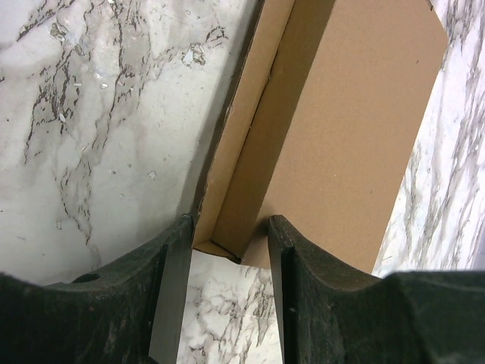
Hey, is the hand aimed at the box @ (326, 111) to within about 4.6 centimetres? Answer in JSON.
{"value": false}
From the tips of the fingers, how far forward along the approach axis is the box @ (326, 111) in cm? Roughly is fine. Answer in JSON.
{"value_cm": 5}
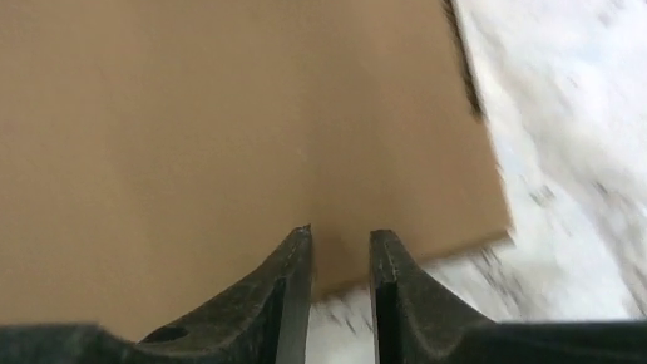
Hey, is the hand aimed at the box @ (198, 79) to within about 2 centimetres? Answer in JSON.
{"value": false}
From the tips of the fingers, how far forward along the approach axis is the box @ (198, 79) in cm? Roughly is fine. Answer in JSON.
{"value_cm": 4}
